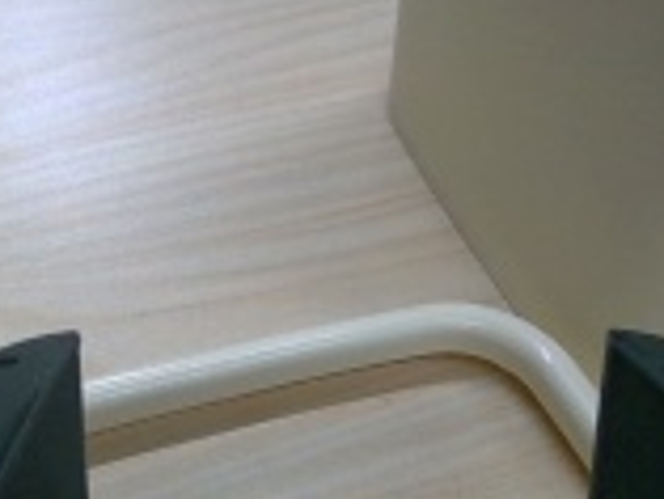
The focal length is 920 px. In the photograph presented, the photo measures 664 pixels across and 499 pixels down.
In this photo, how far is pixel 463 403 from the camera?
21.5 cm

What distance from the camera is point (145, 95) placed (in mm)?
285

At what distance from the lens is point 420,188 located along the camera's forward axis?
0.877 feet

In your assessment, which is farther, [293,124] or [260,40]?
[260,40]

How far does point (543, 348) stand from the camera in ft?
0.686

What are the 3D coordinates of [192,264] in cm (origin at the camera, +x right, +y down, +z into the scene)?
(-3.7, 0.4, 23.7)

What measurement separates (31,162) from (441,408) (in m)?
0.135

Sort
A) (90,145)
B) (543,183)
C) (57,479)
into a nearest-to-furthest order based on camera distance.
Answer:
1. (57,479)
2. (543,183)
3. (90,145)

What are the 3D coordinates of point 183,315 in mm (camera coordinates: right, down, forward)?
(-37, 16, 226)

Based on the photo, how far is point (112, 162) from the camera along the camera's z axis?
0.262m

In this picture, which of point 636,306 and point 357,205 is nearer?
point 636,306

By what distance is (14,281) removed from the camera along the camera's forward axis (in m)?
0.227

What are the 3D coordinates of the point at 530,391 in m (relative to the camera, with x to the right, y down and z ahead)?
(0.047, 0.034, 0.220)

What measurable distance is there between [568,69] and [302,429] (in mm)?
95

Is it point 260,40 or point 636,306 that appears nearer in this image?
point 636,306

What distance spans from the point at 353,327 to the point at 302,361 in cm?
1.4

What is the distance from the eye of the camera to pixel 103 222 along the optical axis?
0.246 metres

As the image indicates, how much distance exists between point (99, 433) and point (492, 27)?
0.129 meters

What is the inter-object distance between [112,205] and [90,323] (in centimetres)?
4.2

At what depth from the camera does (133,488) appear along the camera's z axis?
191 mm

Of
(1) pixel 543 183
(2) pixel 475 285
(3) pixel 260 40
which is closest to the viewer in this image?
(1) pixel 543 183

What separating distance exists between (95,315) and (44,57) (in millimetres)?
111

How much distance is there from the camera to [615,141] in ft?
0.616
